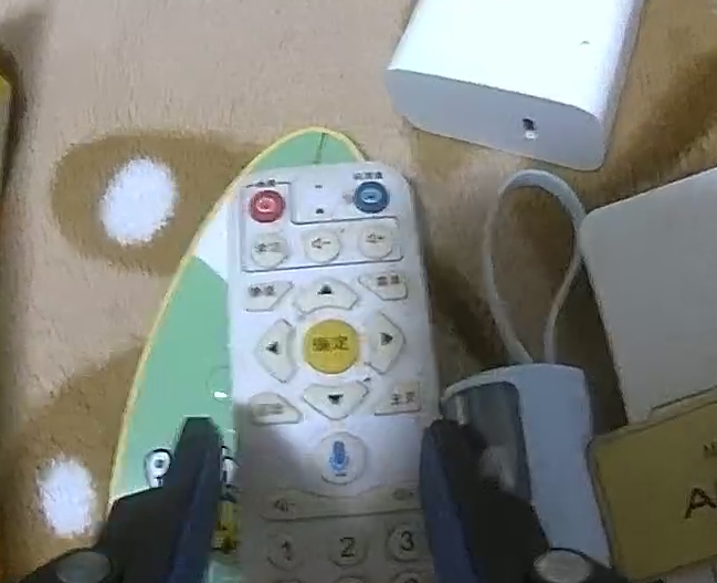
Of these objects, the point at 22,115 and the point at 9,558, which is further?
the point at 22,115

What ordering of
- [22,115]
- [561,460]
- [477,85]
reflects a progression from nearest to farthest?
[561,460] → [477,85] → [22,115]

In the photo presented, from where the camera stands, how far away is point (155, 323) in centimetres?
17.0

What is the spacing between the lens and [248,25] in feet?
0.642

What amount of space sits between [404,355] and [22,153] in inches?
6.33

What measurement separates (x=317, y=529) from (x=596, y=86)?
102 millimetres

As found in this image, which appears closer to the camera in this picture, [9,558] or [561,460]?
[561,460]

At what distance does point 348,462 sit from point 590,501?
0.044 metres

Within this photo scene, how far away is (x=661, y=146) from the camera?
144mm

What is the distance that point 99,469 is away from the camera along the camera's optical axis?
0.530 feet

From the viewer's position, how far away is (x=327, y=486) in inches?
4.60

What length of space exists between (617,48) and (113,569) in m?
0.135

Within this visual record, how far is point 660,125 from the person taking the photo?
14.6 cm

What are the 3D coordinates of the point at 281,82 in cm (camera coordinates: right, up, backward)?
(-2.1, 5.8, -18.4)

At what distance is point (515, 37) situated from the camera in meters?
0.138

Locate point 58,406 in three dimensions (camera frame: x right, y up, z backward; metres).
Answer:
(-0.081, -0.032, -0.171)

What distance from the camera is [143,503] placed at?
0.090 metres

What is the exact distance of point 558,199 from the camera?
150 millimetres

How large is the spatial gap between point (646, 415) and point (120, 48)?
0.638 ft

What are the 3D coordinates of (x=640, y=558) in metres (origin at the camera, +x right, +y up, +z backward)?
(0.050, -0.047, -0.107)

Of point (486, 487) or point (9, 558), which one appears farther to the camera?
point (9, 558)

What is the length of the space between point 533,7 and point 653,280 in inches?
2.57

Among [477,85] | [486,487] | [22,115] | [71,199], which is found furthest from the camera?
[22,115]
